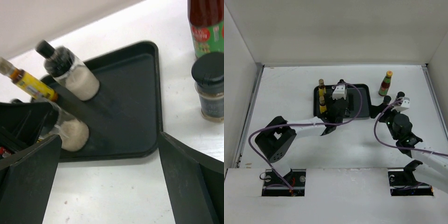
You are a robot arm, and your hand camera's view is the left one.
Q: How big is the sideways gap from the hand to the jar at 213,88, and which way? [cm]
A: right 10.9 cm
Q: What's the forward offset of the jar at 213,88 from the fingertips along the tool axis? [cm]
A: about 6.1 cm
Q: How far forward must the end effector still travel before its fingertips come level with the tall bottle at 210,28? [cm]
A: about 16.0 cm
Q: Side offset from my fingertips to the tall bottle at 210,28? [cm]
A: right 13.2 cm
